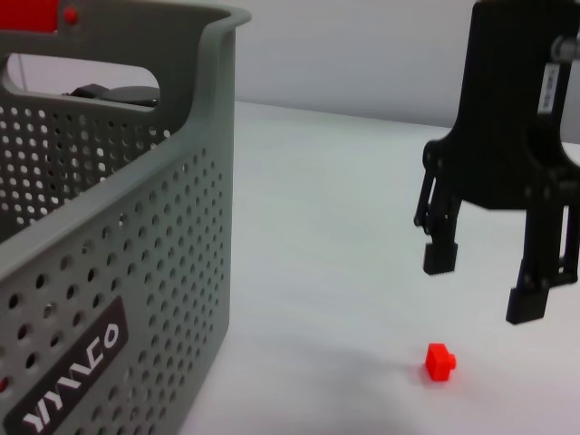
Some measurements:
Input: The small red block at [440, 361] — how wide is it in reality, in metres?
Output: 0.018 metres, roughly.
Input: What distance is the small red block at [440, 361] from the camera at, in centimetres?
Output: The camera is 31.9 centimetres from the small red block at [440, 361].
